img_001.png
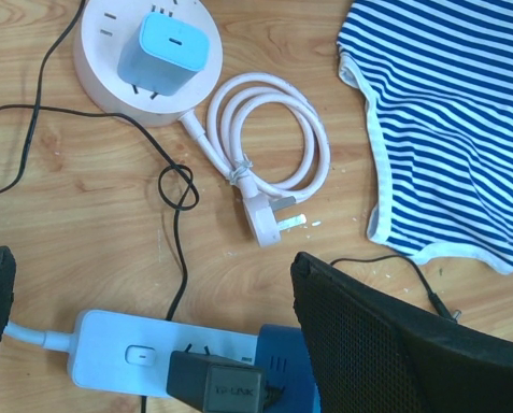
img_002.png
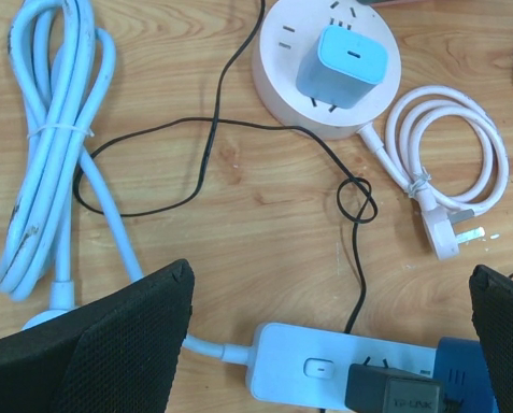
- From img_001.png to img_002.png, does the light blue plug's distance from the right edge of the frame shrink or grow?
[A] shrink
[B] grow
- A
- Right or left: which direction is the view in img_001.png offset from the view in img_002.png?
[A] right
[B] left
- A
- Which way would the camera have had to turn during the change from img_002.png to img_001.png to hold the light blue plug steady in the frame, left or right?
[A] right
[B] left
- B
